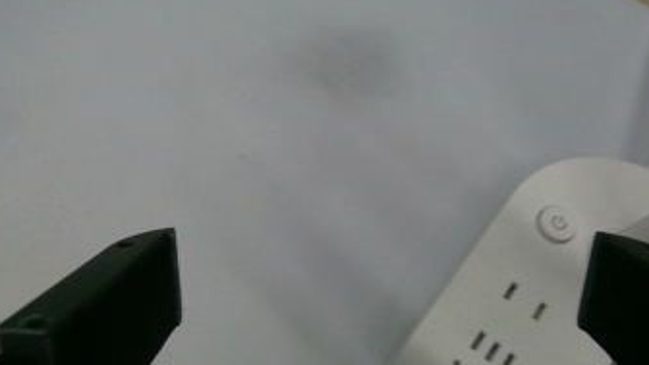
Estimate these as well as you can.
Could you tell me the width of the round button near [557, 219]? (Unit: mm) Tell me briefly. The real-world width of the round button near [557, 219] is close to 16 mm.
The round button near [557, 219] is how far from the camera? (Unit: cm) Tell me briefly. The depth of the round button near [557, 219] is 17.3 cm.
